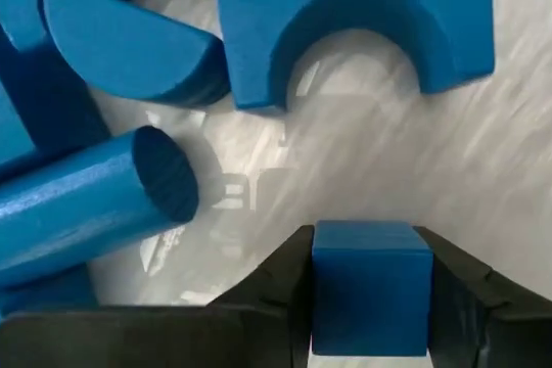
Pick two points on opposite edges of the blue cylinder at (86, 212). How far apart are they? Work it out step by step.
True size ≈ 2.7 cm
Endpoints: (65, 159), (102, 253)
Size in pixels = √((102 − 65)² + (253 − 159)²) = 101 px
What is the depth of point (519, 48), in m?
0.10
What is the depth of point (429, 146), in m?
0.10
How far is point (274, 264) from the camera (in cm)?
7.8
